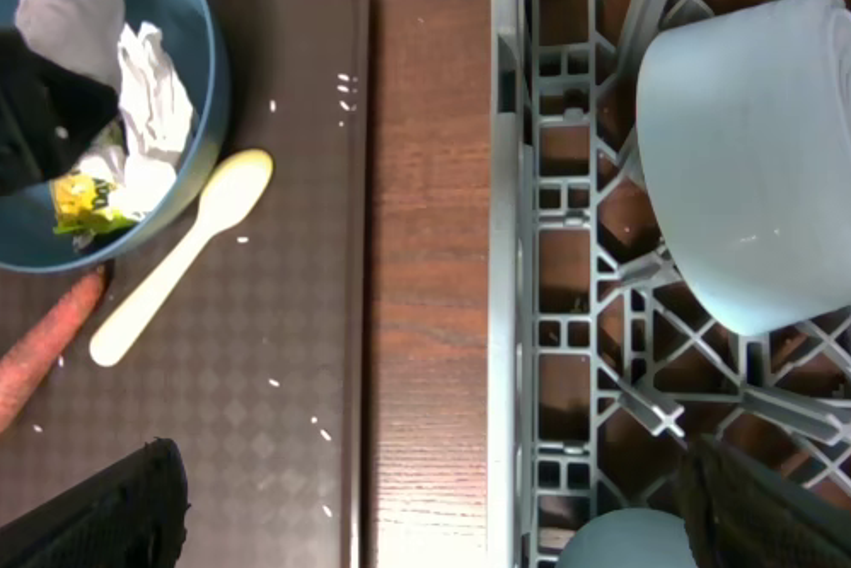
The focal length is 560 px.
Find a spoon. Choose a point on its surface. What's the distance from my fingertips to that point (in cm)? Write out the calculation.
Where the fingertips would meet: at (419, 485), depth ≈ 9.5 cm
Spoon: at (234, 188), depth ≈ 31.4 cm
Forward = object depth - fingertip depth = 31.4 - 9.5 = 21.9 cm
Right of the fingertips ≈ -10.6 cm
Down from the fingertips ≈ -8.8 cm
Distance = √(forward² + right² + down²) = √(21.9² + (-10.6)² + (-8.8)²) = 25.9 cm
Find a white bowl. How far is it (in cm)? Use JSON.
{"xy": [780, 168], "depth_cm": 15.4}
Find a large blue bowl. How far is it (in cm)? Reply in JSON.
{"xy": [0, 227], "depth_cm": 31.9}
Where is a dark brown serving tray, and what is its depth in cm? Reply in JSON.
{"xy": [253, 328], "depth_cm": 31.5}
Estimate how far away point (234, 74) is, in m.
0.328
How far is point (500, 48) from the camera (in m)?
0.199
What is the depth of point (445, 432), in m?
0.291
